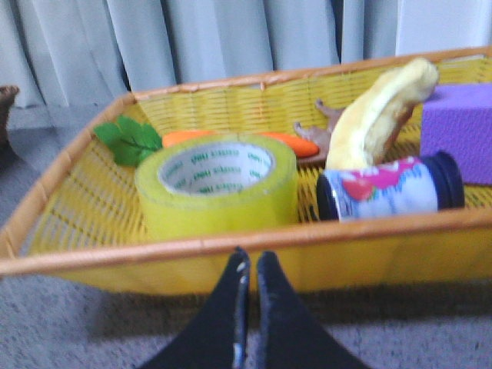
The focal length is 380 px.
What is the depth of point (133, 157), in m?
0.347
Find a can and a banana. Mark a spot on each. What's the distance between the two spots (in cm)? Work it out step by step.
Can: pixel (389, 190), depth ≈ 22.6 cm
Banana: pixel (377, 112), depth ≈ 30.3 cm
Offset across the image ≈ 6.2 cm
Depth offset = 30.3 − 22.6 = 7.7 cm
Distance = √(offset across the image² + depth offset²) = √(6.2² + 7.7²) = 9.9 cm
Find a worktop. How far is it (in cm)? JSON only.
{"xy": [54, 339], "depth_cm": 21.6}
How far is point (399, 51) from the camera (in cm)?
60.0
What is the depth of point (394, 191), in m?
0.225
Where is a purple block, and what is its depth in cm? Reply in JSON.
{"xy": [460, 121], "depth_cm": 27.4}
